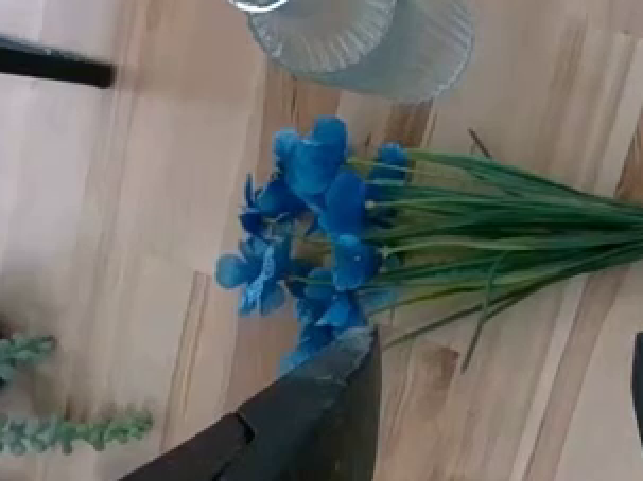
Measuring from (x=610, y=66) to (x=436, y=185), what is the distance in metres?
0.09

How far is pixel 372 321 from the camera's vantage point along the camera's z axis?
1.062ft

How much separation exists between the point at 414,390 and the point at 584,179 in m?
0.12

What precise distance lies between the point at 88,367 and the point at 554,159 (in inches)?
10.88

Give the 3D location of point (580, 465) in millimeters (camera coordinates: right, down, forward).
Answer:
(113, 99, 286)

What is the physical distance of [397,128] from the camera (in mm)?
311

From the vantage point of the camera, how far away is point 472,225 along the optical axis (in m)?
0.28

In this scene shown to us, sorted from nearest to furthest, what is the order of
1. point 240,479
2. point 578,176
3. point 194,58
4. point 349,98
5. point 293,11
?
point 240,479
point 293,11
point 578,176
point 349,98
point 194,58

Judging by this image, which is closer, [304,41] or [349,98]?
[304,41]

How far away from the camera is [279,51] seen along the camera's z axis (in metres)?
0.22

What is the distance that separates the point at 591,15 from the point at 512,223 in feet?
0.30

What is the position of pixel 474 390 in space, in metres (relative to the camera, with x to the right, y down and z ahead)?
(0.070, 0.069, 0.306)

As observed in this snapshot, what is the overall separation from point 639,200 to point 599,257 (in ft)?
0.10

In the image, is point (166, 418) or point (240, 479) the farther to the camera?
point (166, 418)

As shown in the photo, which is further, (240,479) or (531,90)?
(531,90)

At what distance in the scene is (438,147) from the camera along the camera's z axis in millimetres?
303

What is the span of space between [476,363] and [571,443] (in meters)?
0.06

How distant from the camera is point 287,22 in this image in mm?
202

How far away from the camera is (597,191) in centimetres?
27.3

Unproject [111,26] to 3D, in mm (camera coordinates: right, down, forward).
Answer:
(-105, -110, 378)

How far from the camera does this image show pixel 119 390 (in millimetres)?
397

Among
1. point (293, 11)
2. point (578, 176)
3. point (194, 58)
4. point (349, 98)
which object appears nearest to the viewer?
point (293, 11)

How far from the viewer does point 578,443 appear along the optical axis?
28.5cm
